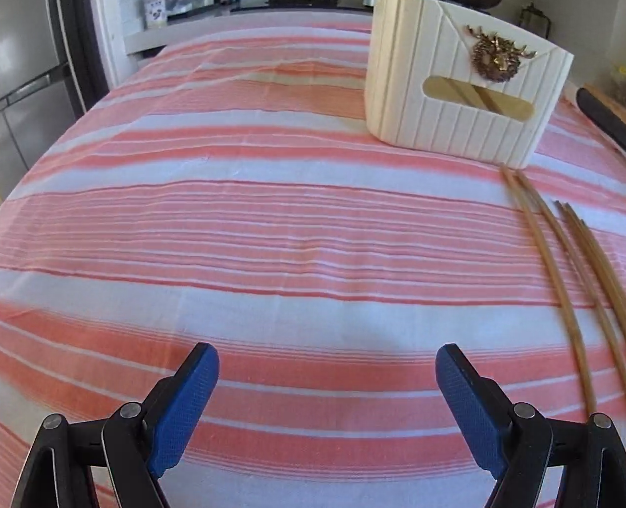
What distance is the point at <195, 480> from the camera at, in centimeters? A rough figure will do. About 9 centimeters.
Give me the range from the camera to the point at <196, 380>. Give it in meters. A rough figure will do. 0.09 meters.
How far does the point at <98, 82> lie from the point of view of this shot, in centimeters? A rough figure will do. Its depth is about 51 centimeters.
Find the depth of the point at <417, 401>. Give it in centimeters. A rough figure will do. The point at <417, 401> sits about 11 centimeters away.
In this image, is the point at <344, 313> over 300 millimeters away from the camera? no
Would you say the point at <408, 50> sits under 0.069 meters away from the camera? no
